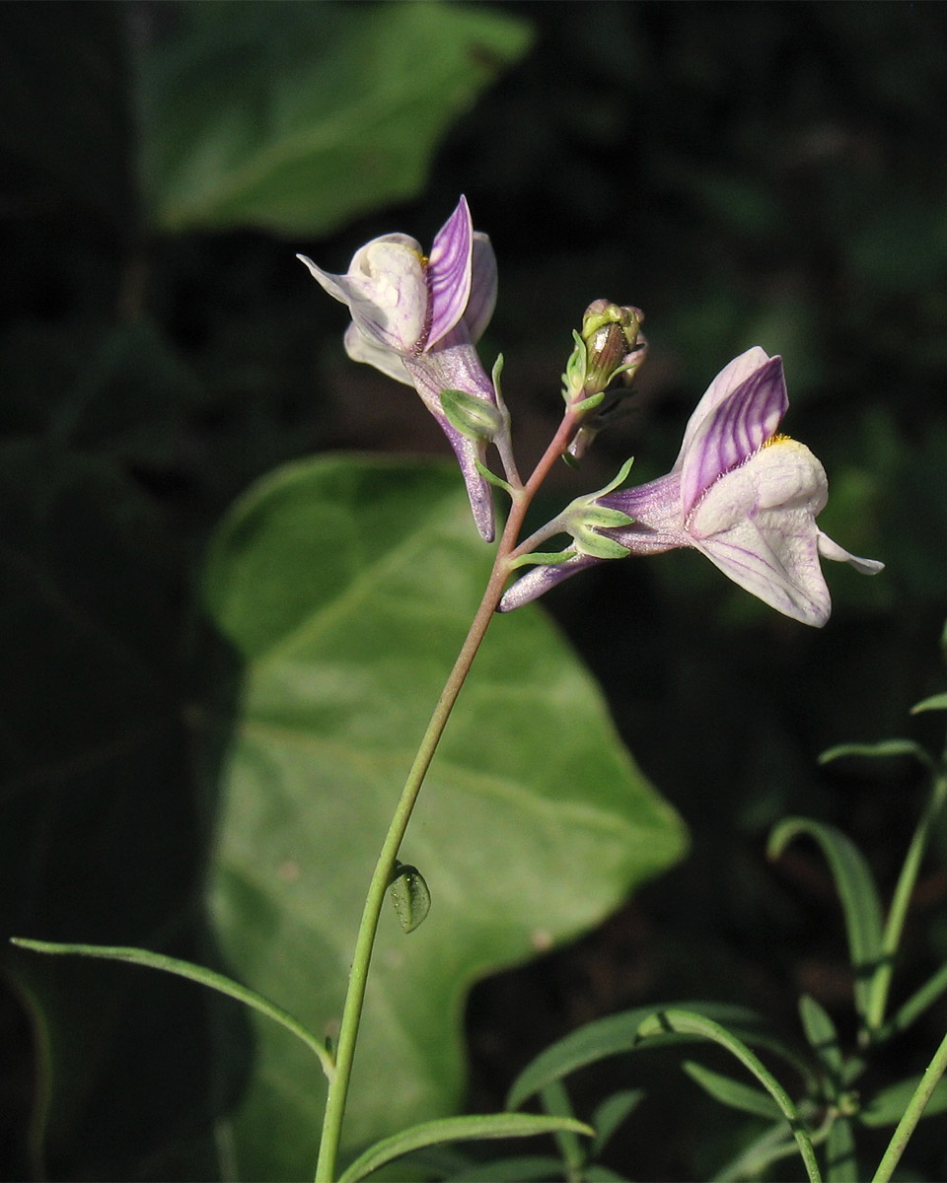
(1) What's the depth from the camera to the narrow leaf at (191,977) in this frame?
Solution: Roughly 9.4 cm
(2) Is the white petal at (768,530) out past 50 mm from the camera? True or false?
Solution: True
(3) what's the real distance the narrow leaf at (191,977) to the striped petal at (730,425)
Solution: Roughly 3.9 cm
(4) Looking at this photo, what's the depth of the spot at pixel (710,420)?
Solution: Roughly 9.5 cm
